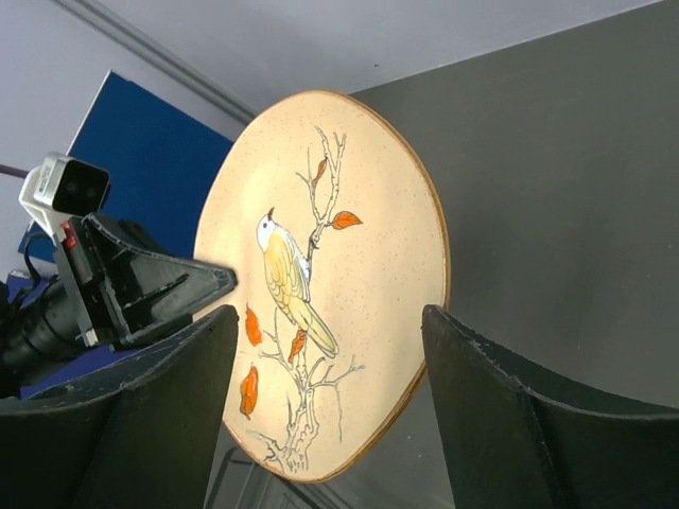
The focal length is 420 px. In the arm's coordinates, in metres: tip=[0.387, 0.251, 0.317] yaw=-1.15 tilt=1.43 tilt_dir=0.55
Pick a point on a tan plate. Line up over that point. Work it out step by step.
Tan plate: pixel (321, 212)
Spot straight below the gripper: (388, 339)
Offset right in the picture ≈ -0.030 m
Offset up in the picture ≈ 0.074 m
Picture right, in the arm's axes = (cos(yaw), sin(yaw)) = (cos(-1.15), sin(-1.15)) = (0.408, -0.913)
Picture up, in the arm's axes = (-sin(yaw), cos(yaw)) = (0.913, 0.408)
Move = offset right · picture right + offset up · picture up = -0.030 · (0.408, -0.913) + 0.074 · (0.913, 0.408) = (0.055, 0.058) m
New position = tip + move = (0.387, 0.251) + (0.055, 0.058) = (0.442, 0.309) m
Distance to move = √(0.055² + 0.058²) = 0.080 m
Already lined up (within 0.02 m)? 0.080 ≥ 0.02, so no
